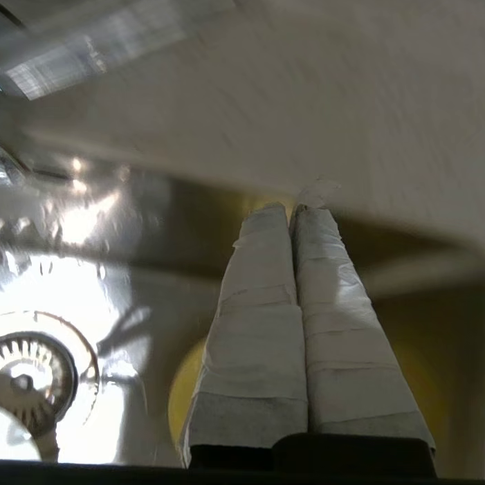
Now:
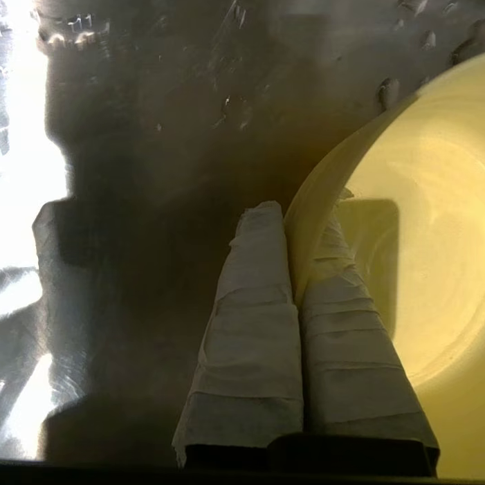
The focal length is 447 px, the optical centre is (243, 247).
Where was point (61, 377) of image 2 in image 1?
[125, 442]
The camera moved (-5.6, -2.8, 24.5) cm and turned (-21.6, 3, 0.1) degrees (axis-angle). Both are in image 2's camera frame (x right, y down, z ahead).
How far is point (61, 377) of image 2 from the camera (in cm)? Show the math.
Match in image 1: (125, 442)
Lens distortion: small
Corrected for the turn = (125, 442) rotated by (21.6, -3, -0.1) degrees = (111, 264)
Shift in y = 264 - 377 = -113 px
Pixels from centre = 264 - 247 = 17 px
Depth = (focal length × move down - pixels from centre × move ahead) / shift = (447 × (-2.8) - 17 × 24.5) / (-113) = (-1251.6 - 416.5) / (-113) = -1668.1 / (-113) = 14.8 cm
